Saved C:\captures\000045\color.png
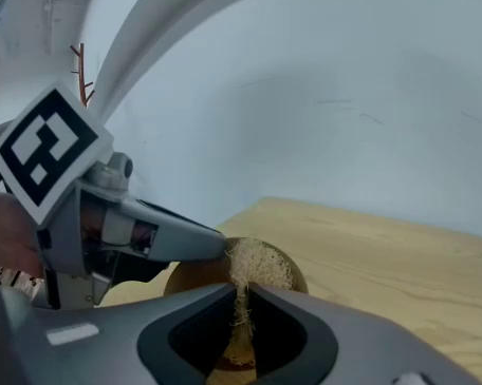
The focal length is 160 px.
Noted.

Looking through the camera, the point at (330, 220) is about 295 mm away.
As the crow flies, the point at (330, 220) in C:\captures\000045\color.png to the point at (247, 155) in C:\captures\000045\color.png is 280 mm.
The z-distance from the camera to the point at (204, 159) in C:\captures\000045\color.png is 563 mm.
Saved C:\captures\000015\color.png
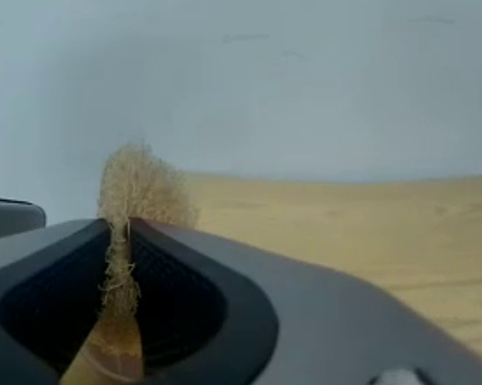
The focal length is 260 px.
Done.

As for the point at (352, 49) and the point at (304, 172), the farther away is the point at (304, 172).
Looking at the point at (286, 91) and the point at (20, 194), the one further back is the point at (20, 194).
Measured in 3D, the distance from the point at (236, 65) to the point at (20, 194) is 767 mm.
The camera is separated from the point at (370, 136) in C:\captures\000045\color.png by 262 mm.
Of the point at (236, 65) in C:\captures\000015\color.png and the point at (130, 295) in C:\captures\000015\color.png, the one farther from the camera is the point at (236, 65) in C:\captures\000015\color.png.
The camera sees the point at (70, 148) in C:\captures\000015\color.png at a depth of 530 mm.
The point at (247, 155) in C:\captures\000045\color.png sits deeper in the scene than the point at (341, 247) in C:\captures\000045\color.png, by 239 mm.
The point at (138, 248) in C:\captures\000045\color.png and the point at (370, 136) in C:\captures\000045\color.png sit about 399 mm from each other.
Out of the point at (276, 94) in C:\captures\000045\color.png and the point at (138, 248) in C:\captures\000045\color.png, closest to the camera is the point at (138, 248) in C:\captures\000045\color.png.
